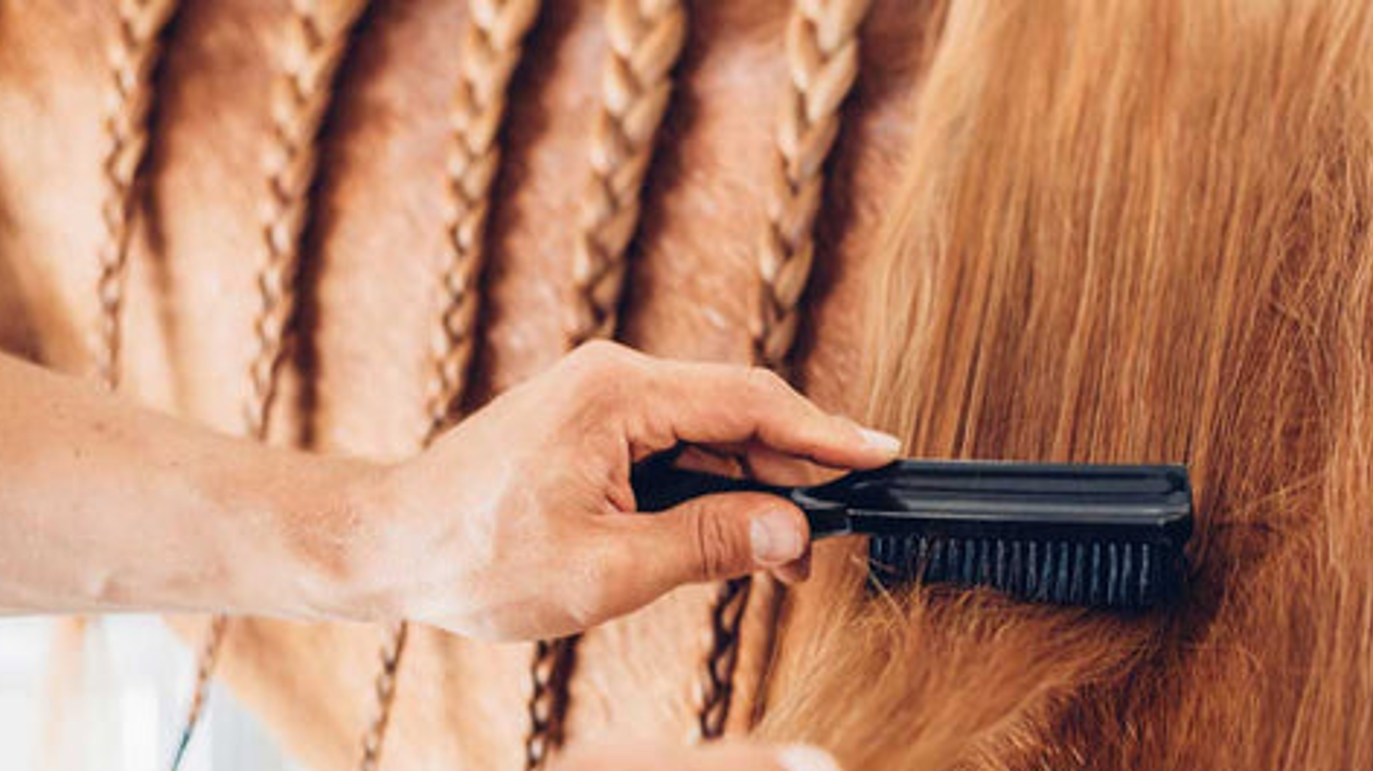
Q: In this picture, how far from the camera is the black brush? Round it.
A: 72 centimetres.
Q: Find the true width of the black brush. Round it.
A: 4 centimetres.
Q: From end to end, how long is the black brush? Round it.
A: 17 centimetres.
